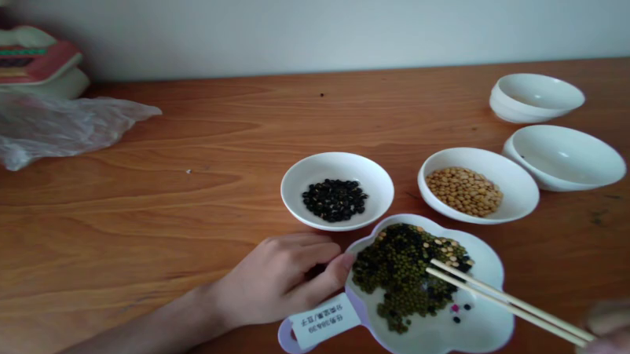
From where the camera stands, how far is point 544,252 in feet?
0.84

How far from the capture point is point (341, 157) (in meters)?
0.28

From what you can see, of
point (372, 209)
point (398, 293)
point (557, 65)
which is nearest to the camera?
point (398, 293)

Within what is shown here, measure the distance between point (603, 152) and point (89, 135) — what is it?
2.199 ft

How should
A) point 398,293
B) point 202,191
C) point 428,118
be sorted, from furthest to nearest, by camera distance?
point 428,118 → point 202,191 → point 398,293

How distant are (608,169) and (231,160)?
1.508 feet

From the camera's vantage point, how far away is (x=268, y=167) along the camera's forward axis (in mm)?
340

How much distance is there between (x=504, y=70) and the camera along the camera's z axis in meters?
0.48

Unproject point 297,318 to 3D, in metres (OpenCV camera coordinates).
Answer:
(-0.013, 0.148, 0.197)

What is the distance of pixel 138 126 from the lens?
15.71 inches

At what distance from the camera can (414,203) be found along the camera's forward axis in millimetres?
300

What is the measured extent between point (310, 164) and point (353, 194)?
7.3cm

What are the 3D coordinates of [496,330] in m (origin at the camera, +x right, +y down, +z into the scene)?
(0.146, 0.164, 0.196)

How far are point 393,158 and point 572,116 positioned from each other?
0.34 m

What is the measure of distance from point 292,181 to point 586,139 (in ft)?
1.19

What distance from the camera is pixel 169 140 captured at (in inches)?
15.00

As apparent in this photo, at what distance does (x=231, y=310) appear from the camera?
0.20 metres

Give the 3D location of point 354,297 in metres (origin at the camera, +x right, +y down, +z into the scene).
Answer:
(0.032, 0.132, 0.205)

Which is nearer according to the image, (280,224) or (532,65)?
(280,224)

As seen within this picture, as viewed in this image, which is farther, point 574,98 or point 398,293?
point 574,98

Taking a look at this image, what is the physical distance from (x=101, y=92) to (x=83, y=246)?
1.229 feet

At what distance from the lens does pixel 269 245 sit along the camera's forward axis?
22.4cm
